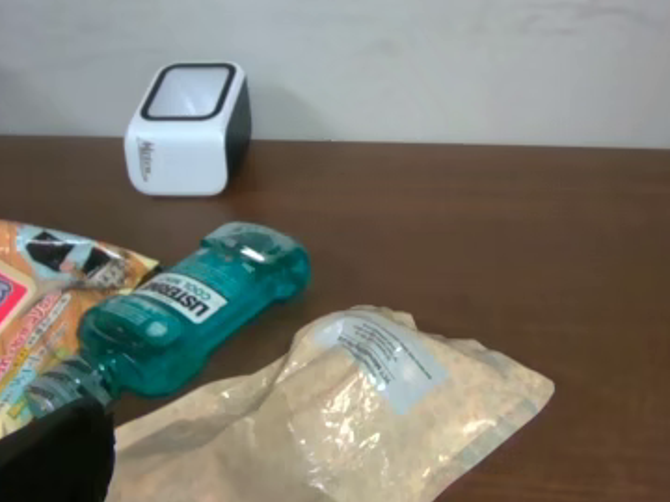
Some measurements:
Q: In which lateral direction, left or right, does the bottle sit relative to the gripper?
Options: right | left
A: left
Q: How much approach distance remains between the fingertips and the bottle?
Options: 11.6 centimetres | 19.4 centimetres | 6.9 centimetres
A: 19.4 centimetres
